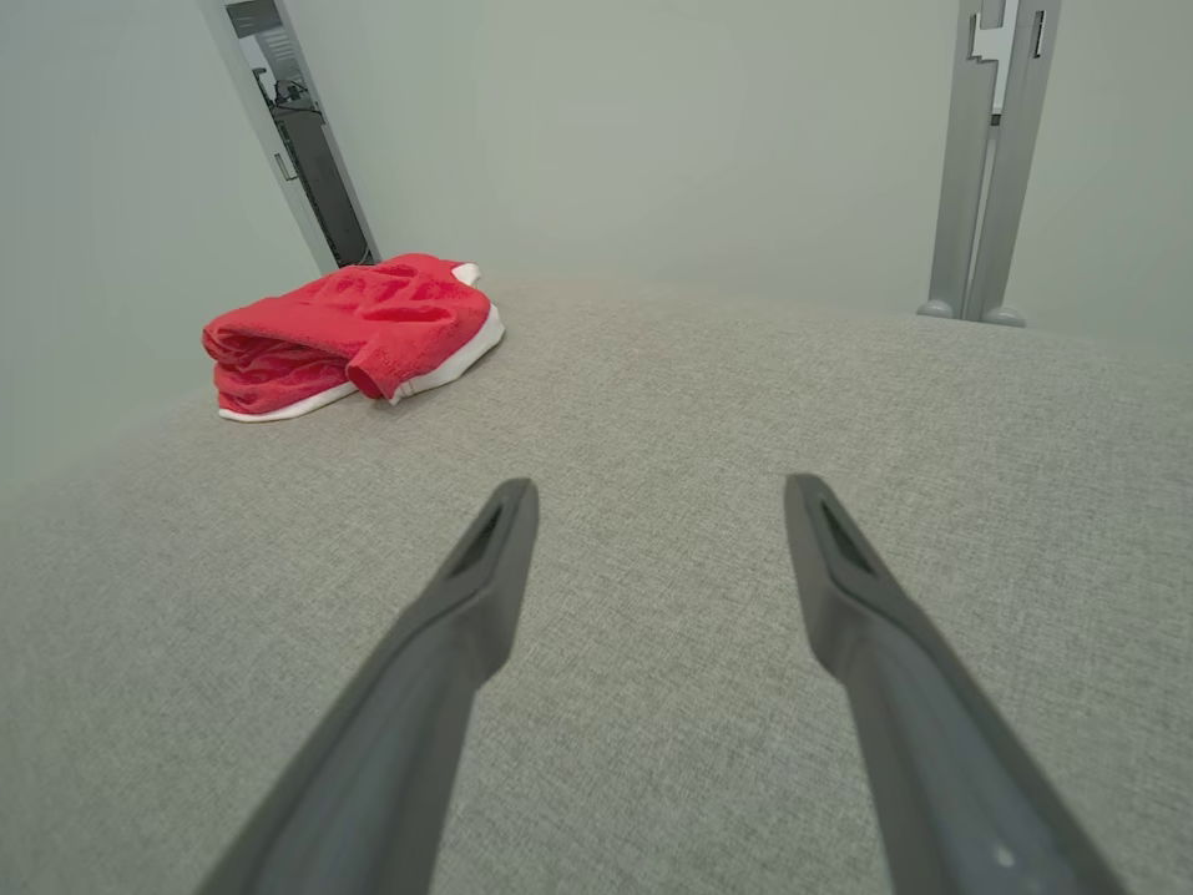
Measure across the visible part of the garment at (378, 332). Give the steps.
Real span ≈ 19.1 cm
Edge pixels: (213, 373), (492, 305)
Span in the image = √((492 − 213)² + (373 − 305)²) = 287 px
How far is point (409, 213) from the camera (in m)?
1.058
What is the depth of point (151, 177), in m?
0.721
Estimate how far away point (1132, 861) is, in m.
0.134
